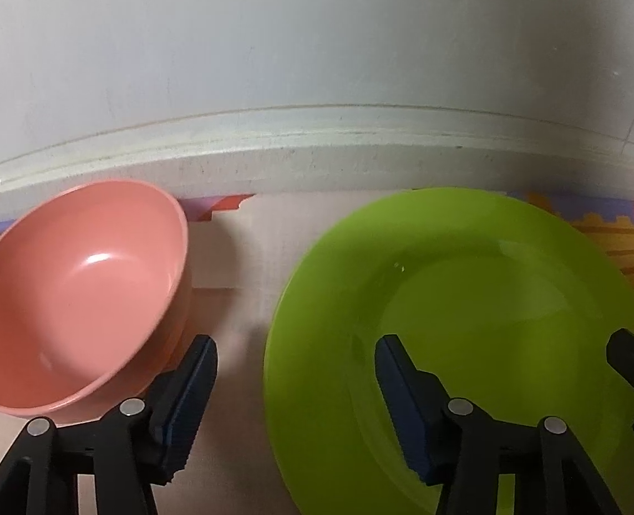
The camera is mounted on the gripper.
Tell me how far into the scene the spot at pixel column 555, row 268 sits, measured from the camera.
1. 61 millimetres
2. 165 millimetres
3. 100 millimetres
2.
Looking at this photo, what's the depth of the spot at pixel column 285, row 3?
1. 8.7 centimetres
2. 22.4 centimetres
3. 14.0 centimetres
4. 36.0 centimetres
3.
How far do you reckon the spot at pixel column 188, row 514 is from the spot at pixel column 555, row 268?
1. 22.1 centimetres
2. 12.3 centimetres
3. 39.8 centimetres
1.
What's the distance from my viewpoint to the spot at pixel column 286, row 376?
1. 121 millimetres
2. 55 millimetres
1.
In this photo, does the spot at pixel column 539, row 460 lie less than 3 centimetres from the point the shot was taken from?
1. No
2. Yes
1.
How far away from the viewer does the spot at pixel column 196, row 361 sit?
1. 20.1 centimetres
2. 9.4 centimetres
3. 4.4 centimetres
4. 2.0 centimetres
2.
